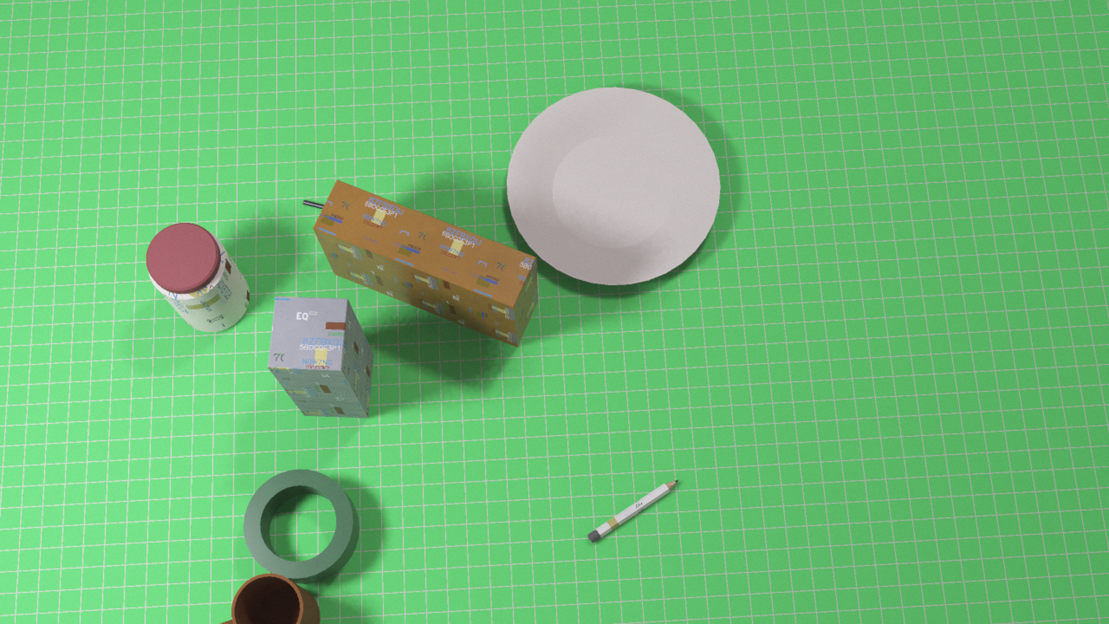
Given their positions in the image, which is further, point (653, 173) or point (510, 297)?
point (653, 173)

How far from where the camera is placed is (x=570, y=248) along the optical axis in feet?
4.975

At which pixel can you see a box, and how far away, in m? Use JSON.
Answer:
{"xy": [321, 356], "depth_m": 1.287}

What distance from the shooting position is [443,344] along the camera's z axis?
1494 mm

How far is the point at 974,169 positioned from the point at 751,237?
264mm

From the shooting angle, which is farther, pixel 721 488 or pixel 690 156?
pixel 690 156

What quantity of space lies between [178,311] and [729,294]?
0.584 metres

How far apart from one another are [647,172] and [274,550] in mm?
573

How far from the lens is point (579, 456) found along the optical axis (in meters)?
1.458

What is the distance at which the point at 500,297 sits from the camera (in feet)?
4.461

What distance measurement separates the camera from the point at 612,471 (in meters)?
1.453

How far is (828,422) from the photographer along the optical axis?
1468 mm

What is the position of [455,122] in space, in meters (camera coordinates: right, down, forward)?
(-0.112, -0.214, 1.572)

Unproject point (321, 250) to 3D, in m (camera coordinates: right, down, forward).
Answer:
(-0.256, -0.067, 1.526)

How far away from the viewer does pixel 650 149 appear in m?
1.557

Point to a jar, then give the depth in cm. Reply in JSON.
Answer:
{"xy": [197, 276], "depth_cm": 136.9}

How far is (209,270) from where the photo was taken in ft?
4.498

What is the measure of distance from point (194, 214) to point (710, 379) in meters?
0.594

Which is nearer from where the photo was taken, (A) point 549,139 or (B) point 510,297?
(B) point 510,297
